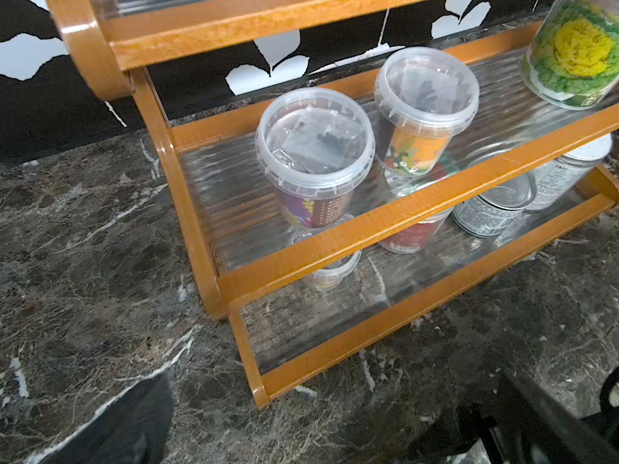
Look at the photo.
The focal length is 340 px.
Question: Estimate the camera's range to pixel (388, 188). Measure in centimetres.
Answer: 25.3 centimetres.

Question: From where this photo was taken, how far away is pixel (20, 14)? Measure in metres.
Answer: 0.358 metres.

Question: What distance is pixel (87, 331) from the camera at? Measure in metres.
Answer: 0.363 metres.

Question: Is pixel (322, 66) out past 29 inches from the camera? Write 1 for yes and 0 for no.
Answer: 0

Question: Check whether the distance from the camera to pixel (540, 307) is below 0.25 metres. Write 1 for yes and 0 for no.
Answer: 0

